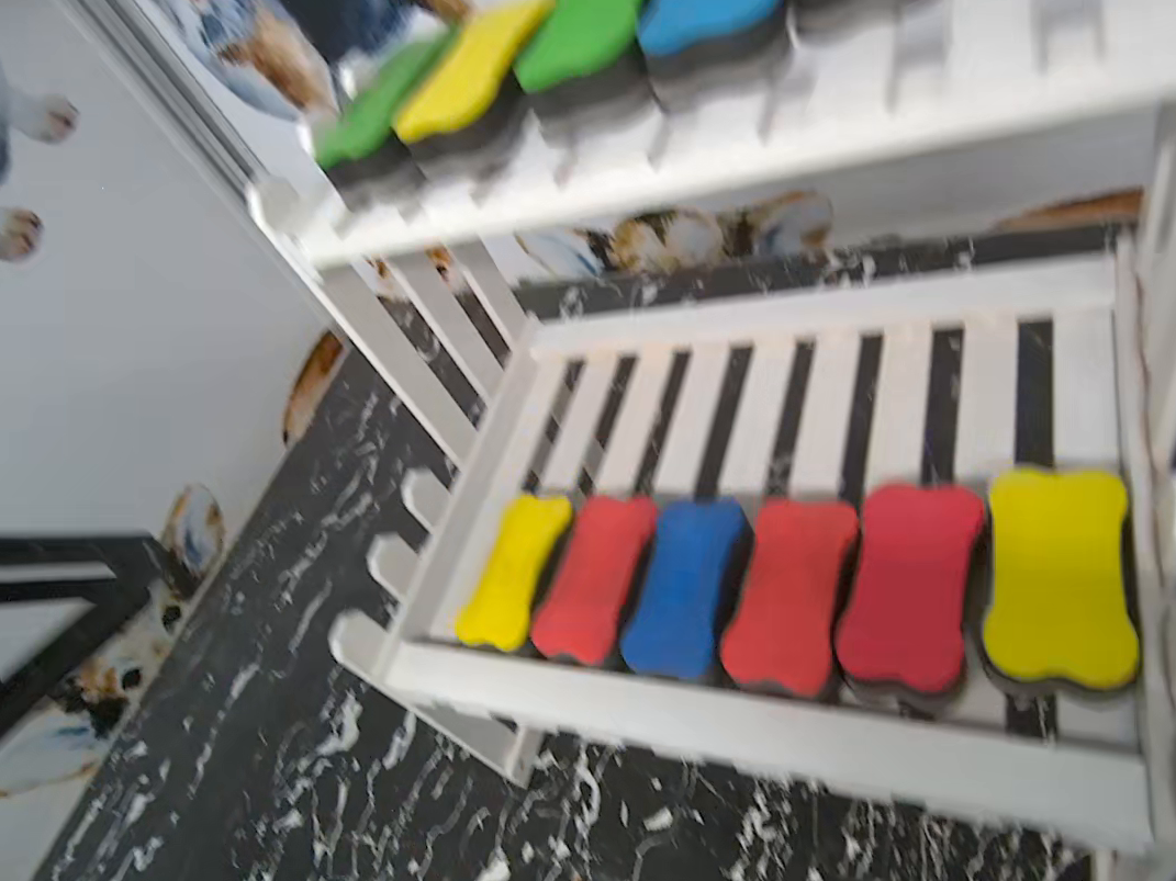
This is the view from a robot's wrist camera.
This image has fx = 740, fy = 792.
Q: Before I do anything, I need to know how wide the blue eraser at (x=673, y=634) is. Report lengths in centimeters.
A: Probably around 3.2 cm.
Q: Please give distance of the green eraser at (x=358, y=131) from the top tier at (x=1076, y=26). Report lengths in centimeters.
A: Somewhere around 20.9 cm.
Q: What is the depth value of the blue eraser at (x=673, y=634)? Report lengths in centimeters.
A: I'd estimate 26.6 cm.
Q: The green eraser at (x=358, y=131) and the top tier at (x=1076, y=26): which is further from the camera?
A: The green eraser is the more distant one.
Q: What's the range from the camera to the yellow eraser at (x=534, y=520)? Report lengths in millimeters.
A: Close to 326 mm.
